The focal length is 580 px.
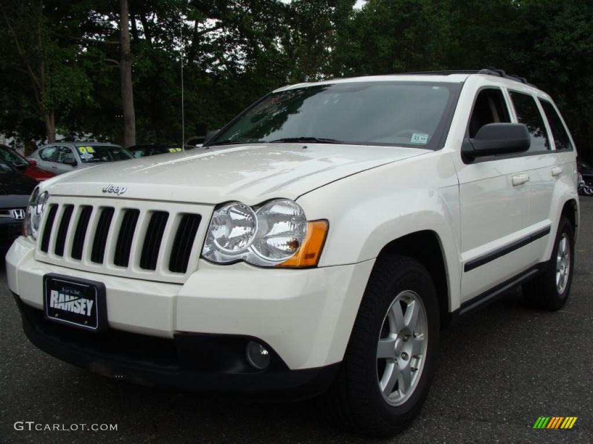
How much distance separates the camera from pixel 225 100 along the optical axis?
2272 cm

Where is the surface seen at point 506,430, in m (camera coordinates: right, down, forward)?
(0.95, 0.94, 2.63)

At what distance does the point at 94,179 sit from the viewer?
8.64 feet

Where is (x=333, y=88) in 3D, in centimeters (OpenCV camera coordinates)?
(24, -87, 380)

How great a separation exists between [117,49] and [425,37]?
14442 millimetres

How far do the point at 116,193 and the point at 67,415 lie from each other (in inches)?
44.1

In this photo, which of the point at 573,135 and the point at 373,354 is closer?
the point at 373,354

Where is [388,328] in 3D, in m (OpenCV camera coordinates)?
(0.40, 0.46, 2.53)

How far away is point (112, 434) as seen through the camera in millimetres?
2559

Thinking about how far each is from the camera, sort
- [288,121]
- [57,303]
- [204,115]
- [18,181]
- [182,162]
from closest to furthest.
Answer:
1. [57,303]
2. [182,162]
3. [288,121]
4. [18,181]
5. [204,115]

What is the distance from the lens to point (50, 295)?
2.42 m

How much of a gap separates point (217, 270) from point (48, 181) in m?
1.29

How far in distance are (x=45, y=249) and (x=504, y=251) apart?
96.7 inches

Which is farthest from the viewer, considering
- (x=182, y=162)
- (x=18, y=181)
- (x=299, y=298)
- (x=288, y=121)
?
(x=18, y=181)

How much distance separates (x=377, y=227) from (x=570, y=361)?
6.57 ft

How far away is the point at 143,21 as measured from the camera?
21.2m

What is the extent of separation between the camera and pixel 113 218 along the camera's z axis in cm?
237

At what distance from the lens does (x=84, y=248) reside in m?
2.41

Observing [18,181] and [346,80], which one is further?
[18,181]

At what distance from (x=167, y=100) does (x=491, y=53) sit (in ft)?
42.6

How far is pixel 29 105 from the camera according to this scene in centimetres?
1722

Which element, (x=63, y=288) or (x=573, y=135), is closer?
(x=63, y=288)

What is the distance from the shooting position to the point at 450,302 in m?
2.89
